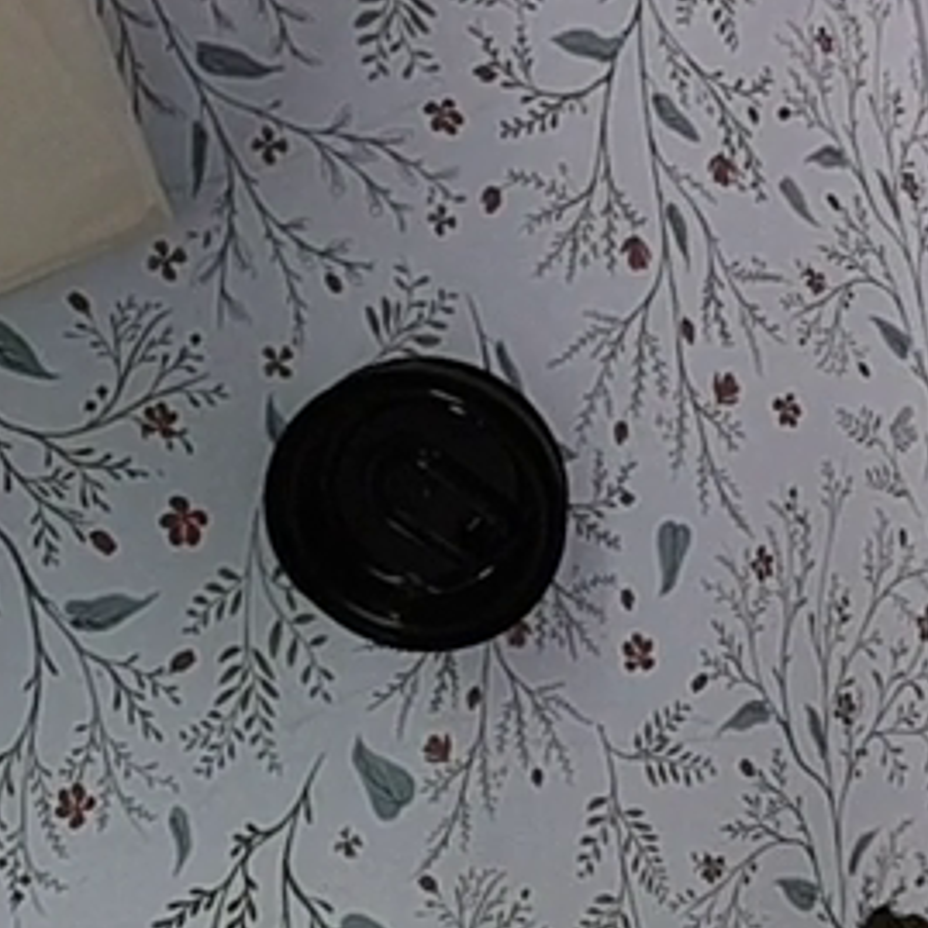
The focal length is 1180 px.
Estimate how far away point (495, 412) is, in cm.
34.5
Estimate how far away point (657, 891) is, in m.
0.46
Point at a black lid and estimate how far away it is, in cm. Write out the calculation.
Pixel: (415, 484)
Endpoints: (267, 505), (567, 505)
Size in the image = 567 − 267 = 300 px
Real size ≈ 9.0 cm
Distance from the camera = focal length × real size ÷ size in the image = 1180 × 9.0 ÷ 300 = 35.4 cm
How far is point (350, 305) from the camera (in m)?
0.44
